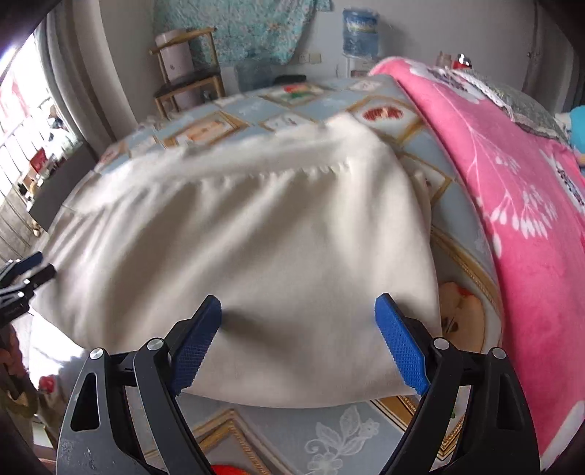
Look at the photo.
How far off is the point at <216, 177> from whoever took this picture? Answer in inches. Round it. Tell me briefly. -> 7 inches, roughly.
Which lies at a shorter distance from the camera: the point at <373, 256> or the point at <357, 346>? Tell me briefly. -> The point at <357, 346> is nearer.
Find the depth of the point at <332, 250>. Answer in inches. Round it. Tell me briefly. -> I'd estimate 6 inches.
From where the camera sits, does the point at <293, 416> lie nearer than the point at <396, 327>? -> No.
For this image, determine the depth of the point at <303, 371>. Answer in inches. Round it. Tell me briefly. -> Around 4 inches.
